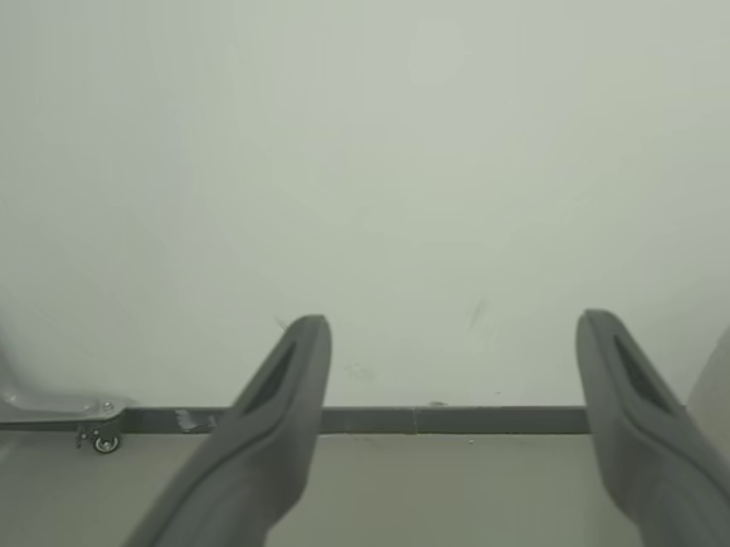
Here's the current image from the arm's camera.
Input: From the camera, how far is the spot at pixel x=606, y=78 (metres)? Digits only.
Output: 0.674
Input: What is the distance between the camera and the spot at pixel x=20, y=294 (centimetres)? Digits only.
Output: 99.9
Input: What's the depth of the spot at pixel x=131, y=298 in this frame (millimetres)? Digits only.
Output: 950
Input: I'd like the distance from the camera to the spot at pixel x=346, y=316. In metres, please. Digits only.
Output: 0.863
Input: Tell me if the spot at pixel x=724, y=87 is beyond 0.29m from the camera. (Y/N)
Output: Y
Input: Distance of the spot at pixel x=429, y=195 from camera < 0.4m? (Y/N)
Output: N
